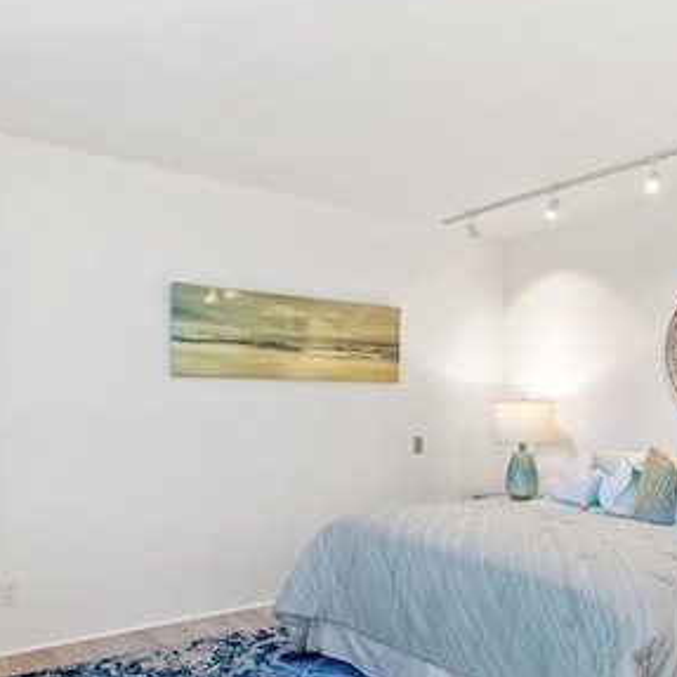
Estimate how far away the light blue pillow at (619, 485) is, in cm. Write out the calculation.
Endpoints: (624, 454), (613, 514)
Actual size ≈ 31.5 cm
Size in pixels = √((624 - 613)² + (514 - 454)²) = 61 px
Focal length ≈ 730 px
Depth = focal length × actual size / size in pixels = 730 × 31.5 / 61 = 377.0 cm
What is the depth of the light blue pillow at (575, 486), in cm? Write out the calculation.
Endpoints: (550, 488), (598, 488)
Actual size ≈ 26.6 cm
Size in pixels = 598 - 550 = 48 px
Depth = focal length × actual size / size in pixels = 730 × 26.6 / 48 = 404.5 cm
